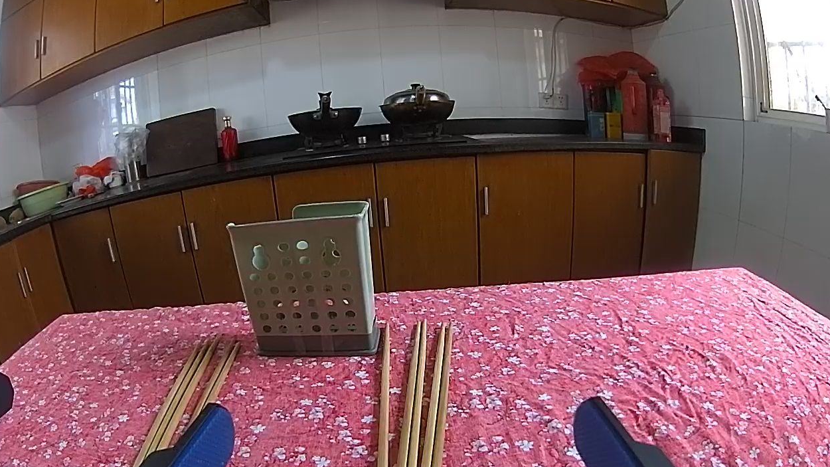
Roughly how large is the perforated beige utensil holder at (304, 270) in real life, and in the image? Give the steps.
Actual span ~ 15.5 cm
Edge pixels: (296, 207), (308, 354)
Apparent span = sqrt((308 - 296)**2 + (354 - 207)**2) = 147 px
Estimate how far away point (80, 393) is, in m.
0.338
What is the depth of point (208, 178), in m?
1.398
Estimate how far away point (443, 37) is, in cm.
178.4
